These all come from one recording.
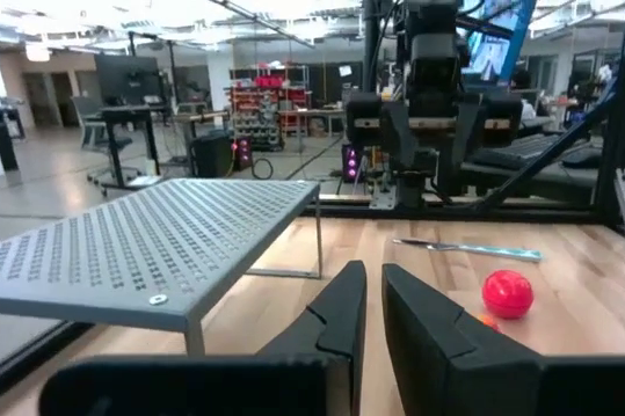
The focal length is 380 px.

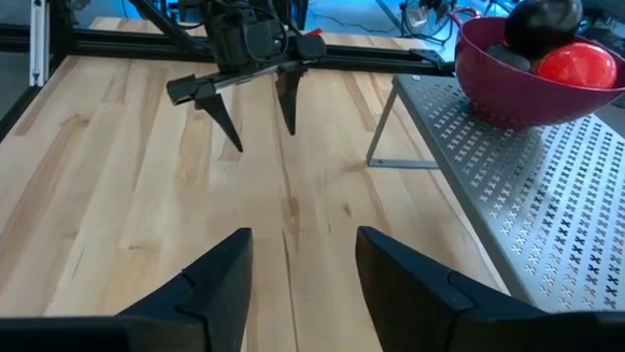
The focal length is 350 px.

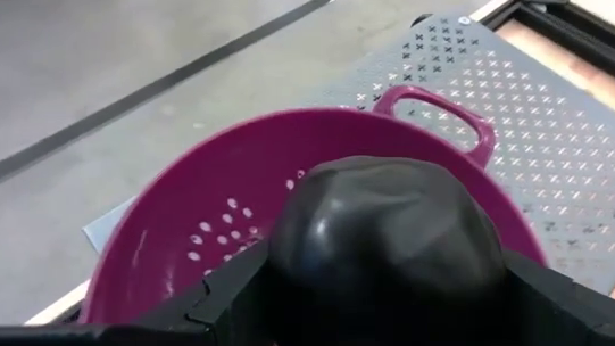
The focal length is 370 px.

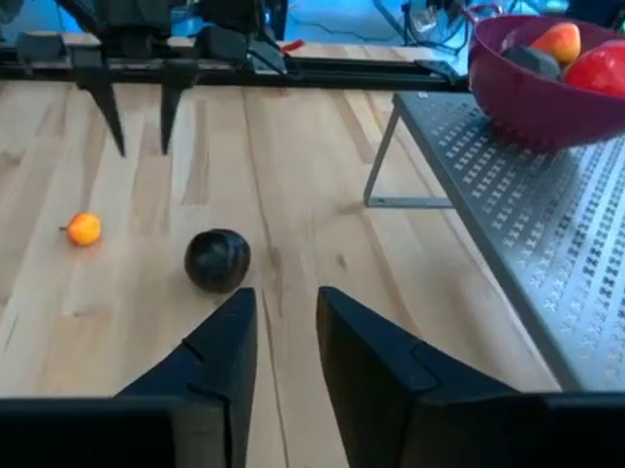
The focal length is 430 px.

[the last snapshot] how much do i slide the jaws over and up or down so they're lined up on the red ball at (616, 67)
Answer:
right: 23.3 centimeters, up: 6.3 centimeters
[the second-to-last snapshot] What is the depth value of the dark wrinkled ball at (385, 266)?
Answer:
approximately 7.1 centimeters
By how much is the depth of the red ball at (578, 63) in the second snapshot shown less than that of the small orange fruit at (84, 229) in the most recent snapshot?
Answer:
12.9 centimeters
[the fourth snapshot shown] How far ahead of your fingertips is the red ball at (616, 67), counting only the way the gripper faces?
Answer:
approximately 21.4 centimeters
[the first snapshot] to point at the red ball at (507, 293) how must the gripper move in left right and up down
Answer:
right: 14.8 centimeters, down: 13.6 centimeters
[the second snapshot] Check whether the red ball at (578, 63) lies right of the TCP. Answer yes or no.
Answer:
yes
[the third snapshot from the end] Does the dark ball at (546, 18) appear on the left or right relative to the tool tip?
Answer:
right
